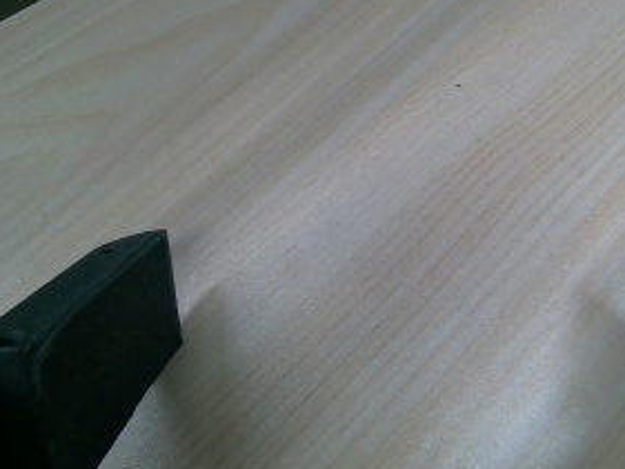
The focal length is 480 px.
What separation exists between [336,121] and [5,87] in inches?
5.16

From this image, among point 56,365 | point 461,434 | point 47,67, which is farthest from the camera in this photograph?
point 47,67

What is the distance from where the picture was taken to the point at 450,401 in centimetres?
12.0

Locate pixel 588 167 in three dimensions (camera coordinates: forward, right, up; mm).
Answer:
(142, 86, 21)

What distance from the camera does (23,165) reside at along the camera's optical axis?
178mm

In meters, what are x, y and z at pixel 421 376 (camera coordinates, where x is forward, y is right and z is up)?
(0.124, 0.028, -0.037)

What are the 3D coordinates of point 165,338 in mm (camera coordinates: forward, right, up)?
(102, -29, -21)

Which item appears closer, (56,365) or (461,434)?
(56,365)

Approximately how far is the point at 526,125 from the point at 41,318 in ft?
0.471

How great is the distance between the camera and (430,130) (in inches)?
6.22

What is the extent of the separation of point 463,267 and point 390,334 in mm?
29

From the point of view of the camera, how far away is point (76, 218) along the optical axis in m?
0.163

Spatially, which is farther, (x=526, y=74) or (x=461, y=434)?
(x=526, y=74)

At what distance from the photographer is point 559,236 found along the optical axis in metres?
0.134

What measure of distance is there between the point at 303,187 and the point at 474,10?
0.101 meters

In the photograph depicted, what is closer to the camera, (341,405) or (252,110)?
(341,405)

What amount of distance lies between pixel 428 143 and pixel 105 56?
132 mm

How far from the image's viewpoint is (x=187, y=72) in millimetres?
186

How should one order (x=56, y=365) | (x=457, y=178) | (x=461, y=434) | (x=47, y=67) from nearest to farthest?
(x=56, y=365), (x=461, y=434), (x=457, y=178), (x=47, y=67)

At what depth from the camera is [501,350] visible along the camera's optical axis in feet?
0.404

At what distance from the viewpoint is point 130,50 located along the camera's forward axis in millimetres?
197

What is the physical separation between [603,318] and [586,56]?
0.098 metres

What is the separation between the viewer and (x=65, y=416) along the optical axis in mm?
72
